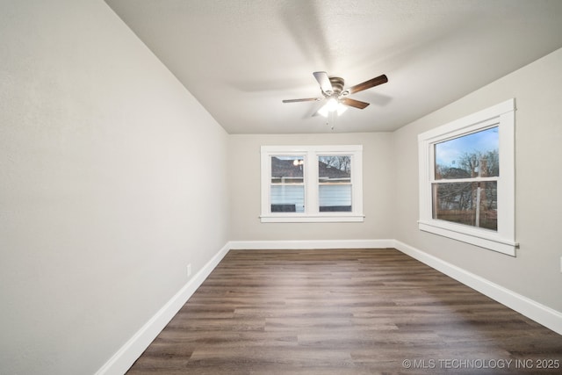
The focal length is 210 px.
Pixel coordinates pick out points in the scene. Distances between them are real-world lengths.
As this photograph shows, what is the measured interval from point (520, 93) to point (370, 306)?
2529mm

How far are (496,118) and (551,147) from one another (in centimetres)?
61

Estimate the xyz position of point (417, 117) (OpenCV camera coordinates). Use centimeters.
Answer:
(217, -111, 338)

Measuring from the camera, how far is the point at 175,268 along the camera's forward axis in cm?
209

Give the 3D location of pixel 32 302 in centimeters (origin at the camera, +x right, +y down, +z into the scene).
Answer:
(-105, 48, 90)

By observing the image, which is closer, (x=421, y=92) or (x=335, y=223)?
(x=421, y=92)

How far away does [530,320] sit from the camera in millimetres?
1904

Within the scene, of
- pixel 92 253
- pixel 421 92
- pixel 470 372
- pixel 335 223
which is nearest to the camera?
pixel 92 253

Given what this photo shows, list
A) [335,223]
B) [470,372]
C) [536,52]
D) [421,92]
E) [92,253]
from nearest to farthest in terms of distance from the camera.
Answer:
[92,253] < [470,372] < [536,52] < [421,92] < [335,223]

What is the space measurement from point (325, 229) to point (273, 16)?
11.9 feet

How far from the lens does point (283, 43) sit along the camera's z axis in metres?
1.62

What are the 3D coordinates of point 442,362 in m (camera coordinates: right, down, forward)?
(1.13, 1.22, 1.49)

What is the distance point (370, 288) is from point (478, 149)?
7.02ft

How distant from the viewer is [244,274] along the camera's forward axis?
9.88 ft

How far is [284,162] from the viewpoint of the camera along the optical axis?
4.39 metres

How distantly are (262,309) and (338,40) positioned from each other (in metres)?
2.46

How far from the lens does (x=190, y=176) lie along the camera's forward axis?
8.02ft

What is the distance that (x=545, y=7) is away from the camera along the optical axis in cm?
133

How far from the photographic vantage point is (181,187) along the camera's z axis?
7.31 feet

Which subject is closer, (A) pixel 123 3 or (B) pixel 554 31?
(A) pixel 123 3

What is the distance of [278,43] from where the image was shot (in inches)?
63.6

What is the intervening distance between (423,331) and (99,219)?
2527mm
